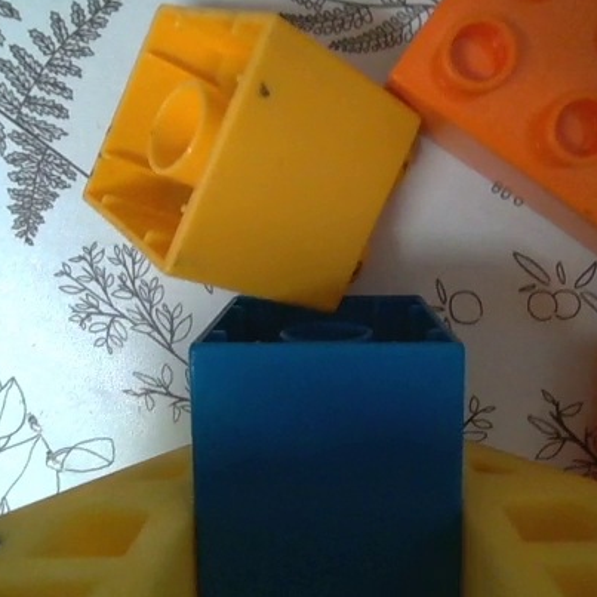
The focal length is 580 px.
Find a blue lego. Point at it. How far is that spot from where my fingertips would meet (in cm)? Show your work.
Where the fingertips would meet: pixel (327, 467), depth ≈ 9.3 cm
Blue lego: pixel (326, 417), depth ≈ 6.6 cm
Forward = object depth - fingertip depth = 6.6 - 9.3 = -2.7 cm
Right of the fingertips ≈ 0.0 cm
Down from the fingertips ≈ -1.6 cm
Total distance = √(forward² + right² + down²) = √((-2.7)² + 0.0² + (-1.6)²) = 3.1 cm
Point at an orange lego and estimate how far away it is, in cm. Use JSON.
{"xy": [571, 61], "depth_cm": 7.3}
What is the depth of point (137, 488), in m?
0.074
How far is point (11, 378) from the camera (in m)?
0.099
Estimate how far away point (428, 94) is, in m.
0.075
